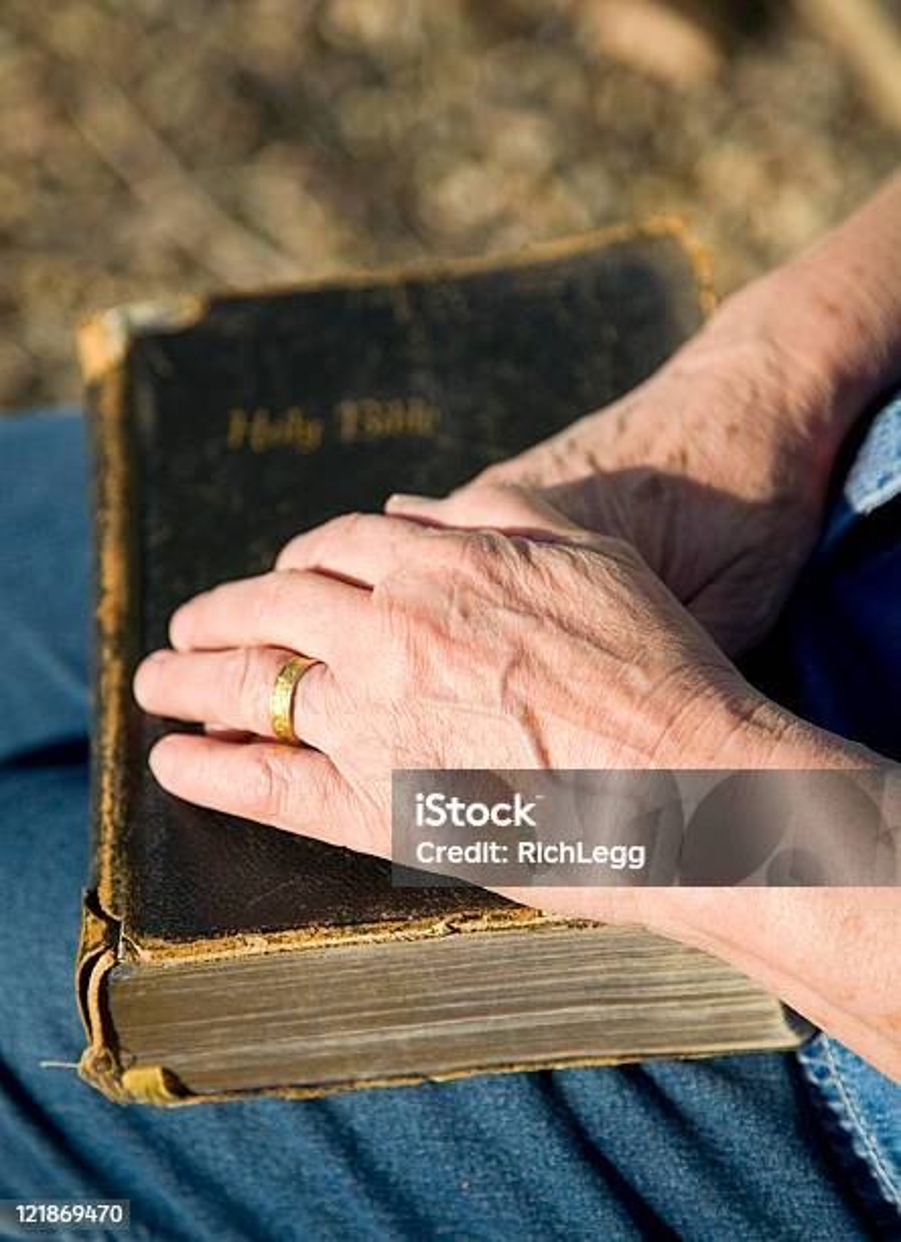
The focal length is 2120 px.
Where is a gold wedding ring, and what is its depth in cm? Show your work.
Pixel: (287, 697)
Edges: (281, 739), (295, 656)
Size in pixels = sqrt((295 - 281)**2 + (739 - 656)**2) = 84 px
True size ~ 2.0 cm
Distance = focal length * true size / size in pixels = 2120 * 2.0 / 84 = 50.5 cm
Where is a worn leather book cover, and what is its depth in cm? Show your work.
Pixel: (224, 508)
Edges: (327, 1086), (364, 277)
Size in pixels = sqrt((364 - 327)**2 + (1086 - 277)**2) = 810 px
True size ~ 22.0 cm
Distance = focal length * true size / size in pixels = 2120 * 22.0 / 810 = 57.6 cm
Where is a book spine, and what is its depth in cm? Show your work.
Pixel: (106, 686)
Edges: (106, 315), (106, 1094)
Size in pixels = 1094 - 315 = 779 px
True size ~ 20.9 cm
Distance = focal length * true size / size in pixels = 2120 * 20.9 / 779 = 56.9 cm
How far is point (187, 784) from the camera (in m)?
0.51
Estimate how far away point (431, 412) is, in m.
0.62
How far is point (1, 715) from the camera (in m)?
0.63
